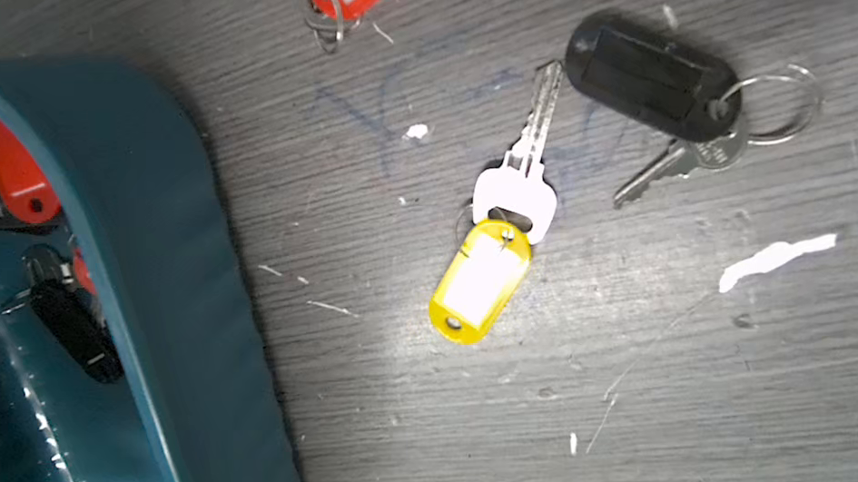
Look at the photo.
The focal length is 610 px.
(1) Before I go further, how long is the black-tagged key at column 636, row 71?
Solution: 1.9 inches
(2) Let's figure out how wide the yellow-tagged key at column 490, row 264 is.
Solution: 0.9 inches
